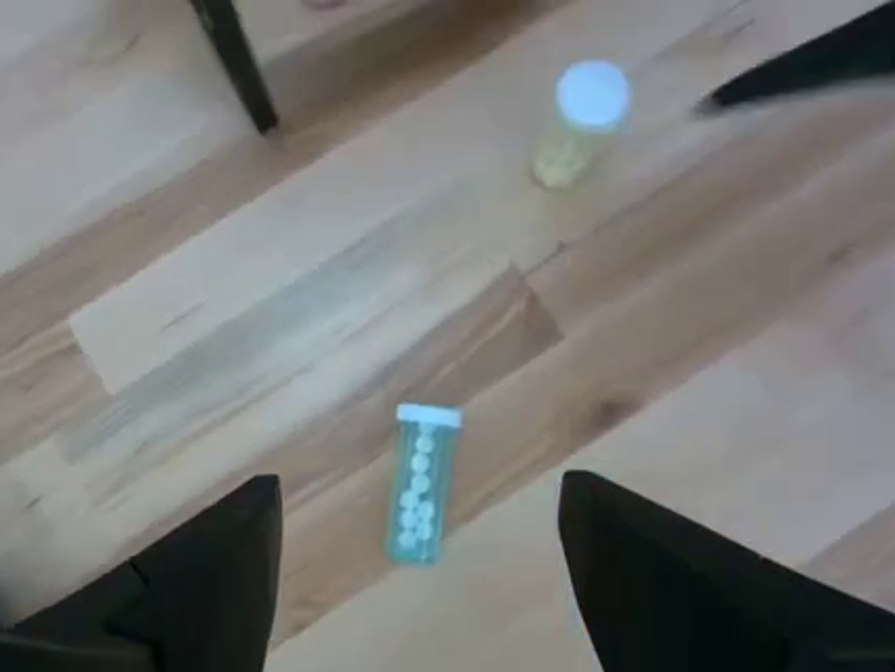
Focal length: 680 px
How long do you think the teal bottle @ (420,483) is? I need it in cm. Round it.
I'd say 7 cm.
